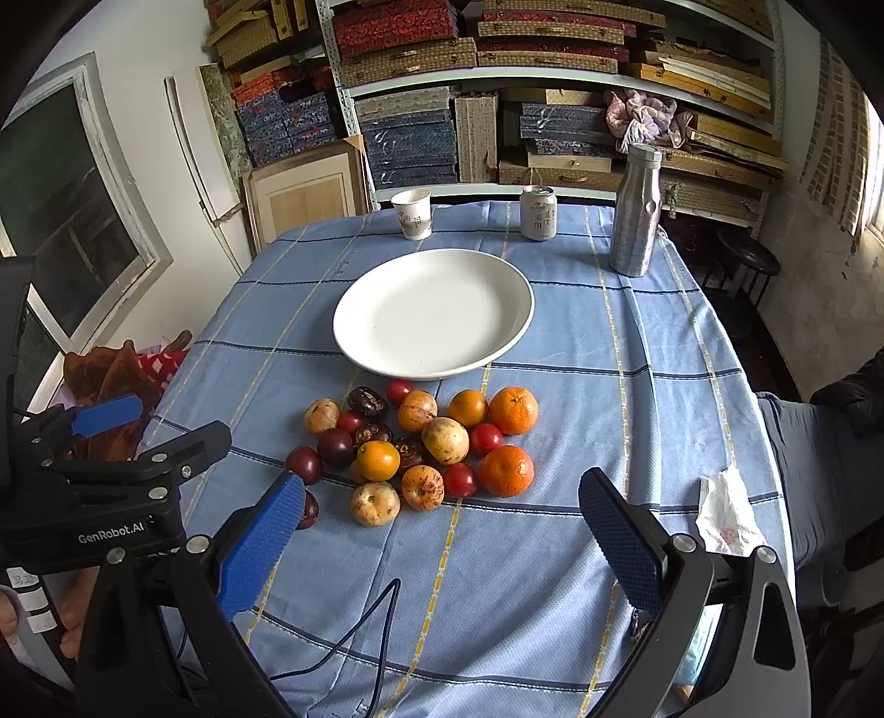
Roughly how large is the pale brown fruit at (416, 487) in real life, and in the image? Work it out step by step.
Physical span ≈ 3.6 cm
Edges: (401, 487), (443, 487)
Span in pixels = 443 - 401 = 42 px
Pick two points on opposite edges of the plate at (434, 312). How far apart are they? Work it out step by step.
Physical span ≈ 25.4 cm
Edges: (333, 328), (533, 300)
Span in pixels = √((533 - 333)² + (328 - 300)²) = 202 px
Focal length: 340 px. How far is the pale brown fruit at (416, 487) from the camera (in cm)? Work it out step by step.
Distance = focal length · physical span / span in pixels = 340 · 3.6 / 42 = 29.1 cm
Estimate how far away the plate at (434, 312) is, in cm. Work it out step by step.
Distance = focal length · physical span / span in pixels = 340 · 25.4 / 202 = 42.8 cm
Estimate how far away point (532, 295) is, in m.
0.404
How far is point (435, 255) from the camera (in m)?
0.502
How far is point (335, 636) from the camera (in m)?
0.221
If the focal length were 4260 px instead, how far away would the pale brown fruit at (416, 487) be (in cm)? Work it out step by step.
Distance = focal length · physical span / span in pixels = 4260 · 3.6 / 42 = 365.1 cm
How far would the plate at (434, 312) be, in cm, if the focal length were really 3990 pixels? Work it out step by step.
Distance = focal length · physical span / span in pixels = 3990 · 25.4 / 202 = 501.7 cm
